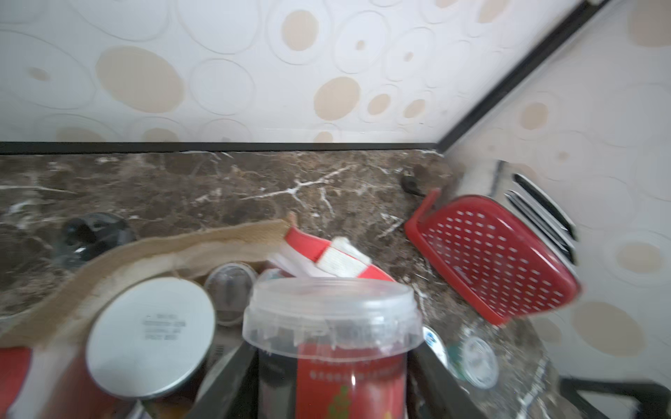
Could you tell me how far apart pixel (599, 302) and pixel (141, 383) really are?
78.8 cm
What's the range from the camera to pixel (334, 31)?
38.1 cm
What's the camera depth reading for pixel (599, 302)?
50.2 cm
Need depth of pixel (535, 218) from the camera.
39.7 cm
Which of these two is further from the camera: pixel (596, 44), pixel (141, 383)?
Pixel (596, 44)
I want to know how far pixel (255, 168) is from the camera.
47.2 cm
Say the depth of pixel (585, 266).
51.7 cm
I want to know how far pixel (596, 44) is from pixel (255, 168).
72.2 cm
